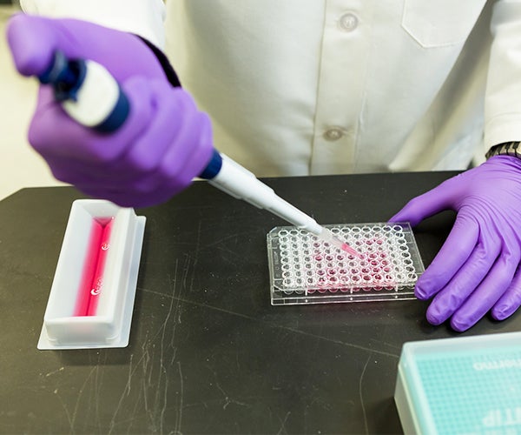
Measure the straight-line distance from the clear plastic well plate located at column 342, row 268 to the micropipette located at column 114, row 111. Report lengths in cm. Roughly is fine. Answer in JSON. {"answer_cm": 28}
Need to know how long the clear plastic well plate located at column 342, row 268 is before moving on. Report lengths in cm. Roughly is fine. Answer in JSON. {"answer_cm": 13}
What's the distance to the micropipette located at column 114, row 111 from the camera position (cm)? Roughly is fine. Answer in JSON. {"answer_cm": 49}
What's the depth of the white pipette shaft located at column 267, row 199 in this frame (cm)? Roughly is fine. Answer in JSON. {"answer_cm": 63}
